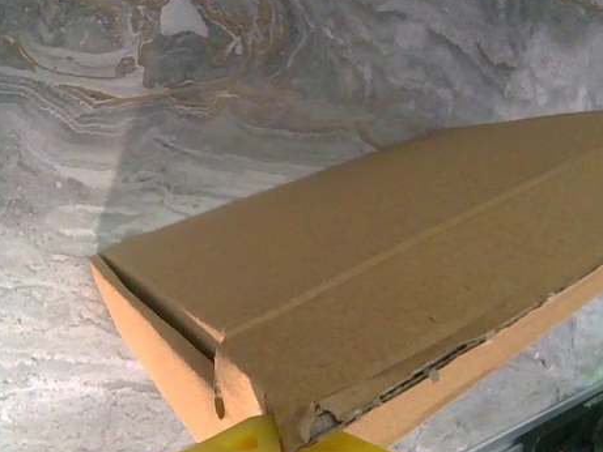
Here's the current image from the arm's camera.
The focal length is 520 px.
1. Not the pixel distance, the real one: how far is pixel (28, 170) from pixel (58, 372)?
about 8.8 centimeters
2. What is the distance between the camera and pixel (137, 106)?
about 21.9 centimeters
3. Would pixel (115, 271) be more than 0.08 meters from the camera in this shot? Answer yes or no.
yes
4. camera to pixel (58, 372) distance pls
about 21.4 centimeters
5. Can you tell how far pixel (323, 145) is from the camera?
about 27.3 centimeters
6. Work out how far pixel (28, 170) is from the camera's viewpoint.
about 19.9 centimeters
